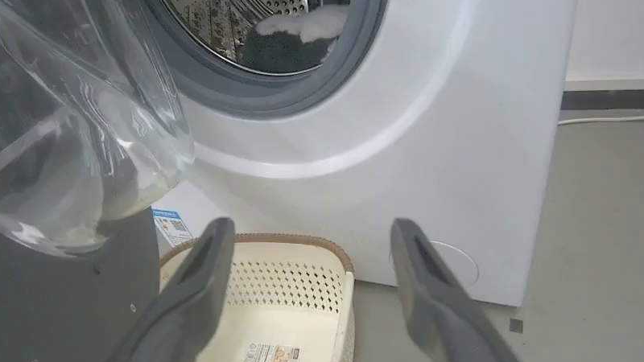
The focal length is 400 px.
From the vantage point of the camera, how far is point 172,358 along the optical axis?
87mm

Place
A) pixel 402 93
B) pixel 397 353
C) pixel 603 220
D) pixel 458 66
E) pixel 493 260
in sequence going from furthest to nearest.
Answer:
pixel 603 220
pixel 397 353
pixel 493 260
pixel 402 93
pixel 458 66

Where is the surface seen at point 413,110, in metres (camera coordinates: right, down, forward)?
(0.096, -0.073, 0.435)

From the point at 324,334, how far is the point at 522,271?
11.63 inches

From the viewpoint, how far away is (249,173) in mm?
565

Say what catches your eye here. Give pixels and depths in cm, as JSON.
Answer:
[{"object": "washing machine", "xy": [433, 123], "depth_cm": 42.5}]

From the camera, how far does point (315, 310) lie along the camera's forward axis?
0.61 m

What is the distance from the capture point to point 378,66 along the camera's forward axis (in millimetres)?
431

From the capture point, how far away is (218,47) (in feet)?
1.98

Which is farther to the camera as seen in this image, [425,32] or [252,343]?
[252,343]

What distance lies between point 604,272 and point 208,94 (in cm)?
63.0

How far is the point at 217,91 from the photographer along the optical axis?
1.722 feet

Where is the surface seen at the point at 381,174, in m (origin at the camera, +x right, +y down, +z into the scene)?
(0.072, -0.007, 0.485)

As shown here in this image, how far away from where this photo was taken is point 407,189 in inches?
19.06

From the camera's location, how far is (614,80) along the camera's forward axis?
0.86 metres

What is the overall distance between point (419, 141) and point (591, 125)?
2.043ft

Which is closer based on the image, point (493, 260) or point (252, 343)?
point (493, 260)

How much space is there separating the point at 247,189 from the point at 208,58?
0.19m
